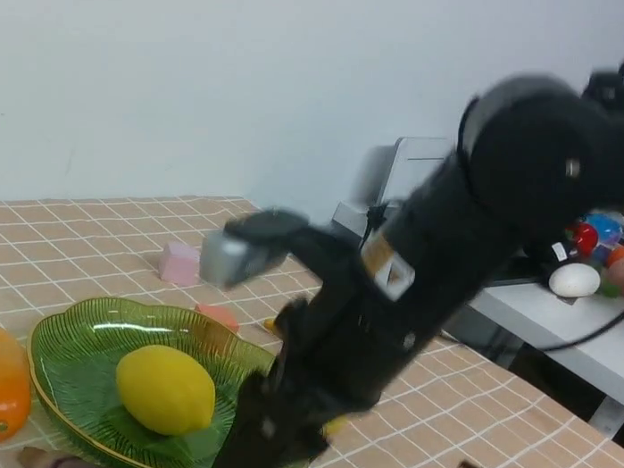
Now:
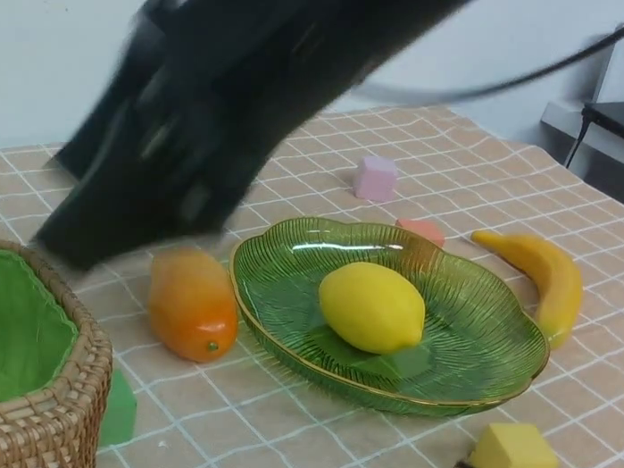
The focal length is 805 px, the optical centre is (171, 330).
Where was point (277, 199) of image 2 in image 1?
[83, 277]
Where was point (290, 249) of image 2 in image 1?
[92, 328]
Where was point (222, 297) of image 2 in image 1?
[16, 375]
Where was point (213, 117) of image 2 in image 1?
moved
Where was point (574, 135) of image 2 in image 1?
[360, 234]
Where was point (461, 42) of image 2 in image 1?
[263, 143]
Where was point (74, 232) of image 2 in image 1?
moved
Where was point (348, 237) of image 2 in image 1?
[149, 318]
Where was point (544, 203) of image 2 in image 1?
hidden
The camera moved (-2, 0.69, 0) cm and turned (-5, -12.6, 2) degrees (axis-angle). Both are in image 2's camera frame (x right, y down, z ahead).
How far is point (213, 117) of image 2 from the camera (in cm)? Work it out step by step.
Match in image 1: it moved, so can't triangulate
Estimated depth ~ 28.0 cm
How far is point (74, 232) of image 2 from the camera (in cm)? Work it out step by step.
Match in image 1: it moved, so can't triangulate
Estimated depth ~ 32.3 cm
